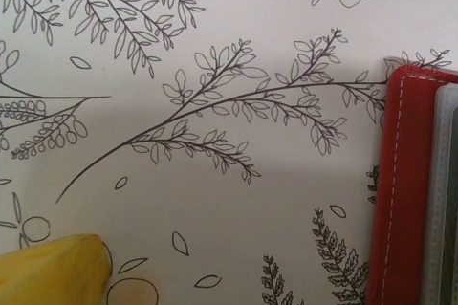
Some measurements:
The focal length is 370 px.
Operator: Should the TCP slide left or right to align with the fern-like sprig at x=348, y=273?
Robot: Relative to the end effector, the fern-like sprig at x=348, y=273 falls on the right.
